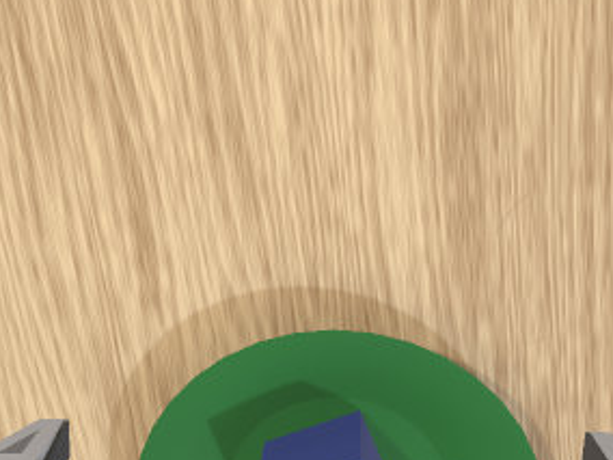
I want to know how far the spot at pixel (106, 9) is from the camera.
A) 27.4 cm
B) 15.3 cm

A)

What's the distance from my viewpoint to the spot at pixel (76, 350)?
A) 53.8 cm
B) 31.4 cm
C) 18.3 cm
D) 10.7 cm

B)

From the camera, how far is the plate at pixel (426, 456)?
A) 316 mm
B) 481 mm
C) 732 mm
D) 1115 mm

A)

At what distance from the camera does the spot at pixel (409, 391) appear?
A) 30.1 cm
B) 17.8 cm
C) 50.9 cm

A)

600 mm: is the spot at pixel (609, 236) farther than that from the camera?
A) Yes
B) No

B)

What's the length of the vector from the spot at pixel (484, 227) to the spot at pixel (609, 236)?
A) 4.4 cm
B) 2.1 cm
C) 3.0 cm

A)

